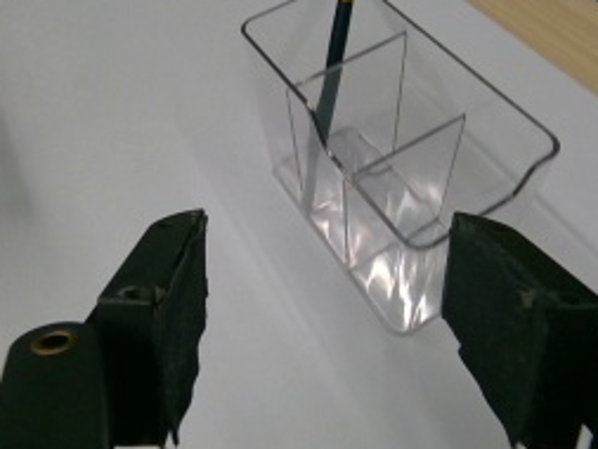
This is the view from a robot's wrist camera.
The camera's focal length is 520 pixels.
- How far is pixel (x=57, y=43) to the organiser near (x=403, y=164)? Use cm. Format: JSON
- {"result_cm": 31.9}
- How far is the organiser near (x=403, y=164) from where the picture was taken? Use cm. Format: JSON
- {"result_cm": 21.3}
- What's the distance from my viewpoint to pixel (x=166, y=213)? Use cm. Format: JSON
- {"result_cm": 30.1}
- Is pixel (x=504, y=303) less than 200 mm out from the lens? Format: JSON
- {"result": true}
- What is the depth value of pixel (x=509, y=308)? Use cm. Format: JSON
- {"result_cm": 8.1}
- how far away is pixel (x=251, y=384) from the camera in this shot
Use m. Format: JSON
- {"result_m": 0.243}
